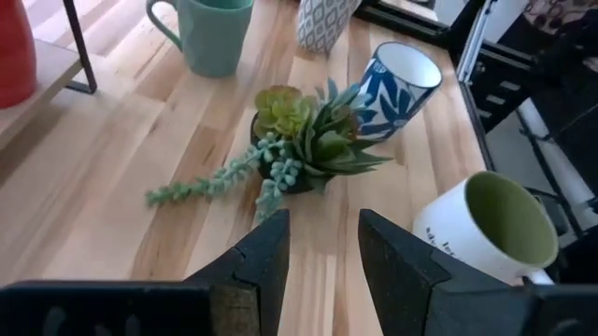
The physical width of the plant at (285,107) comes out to 2.0 inches.
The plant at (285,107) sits 11.3 inches from the camera.
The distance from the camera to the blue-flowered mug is 12.6 inches.
